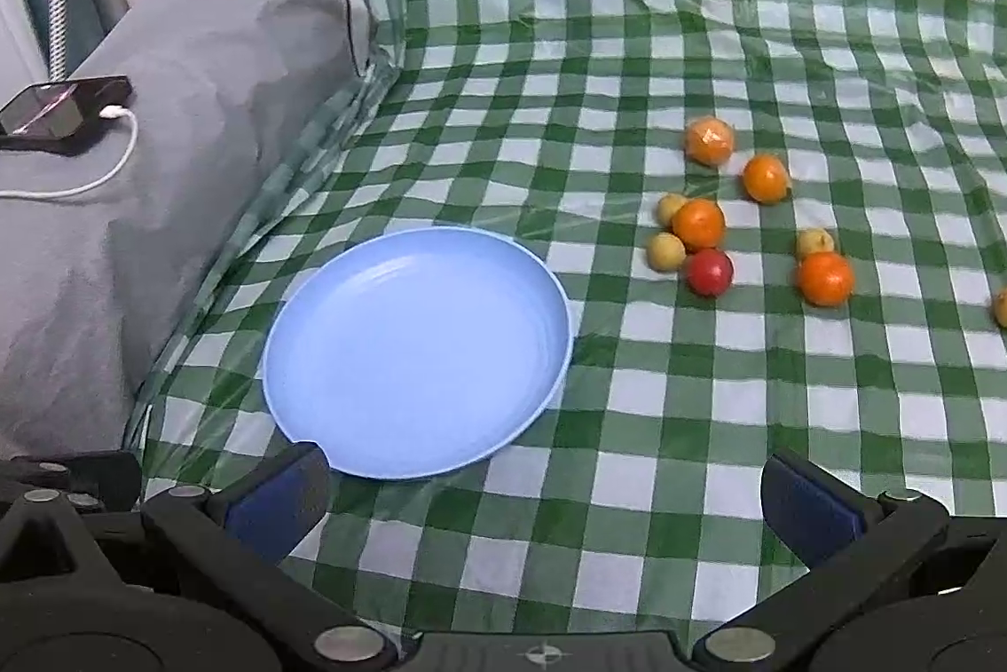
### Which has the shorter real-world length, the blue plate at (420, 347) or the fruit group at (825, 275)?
The fruit group.

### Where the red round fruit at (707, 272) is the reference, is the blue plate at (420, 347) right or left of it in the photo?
Left.

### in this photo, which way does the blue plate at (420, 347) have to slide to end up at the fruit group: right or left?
Right.

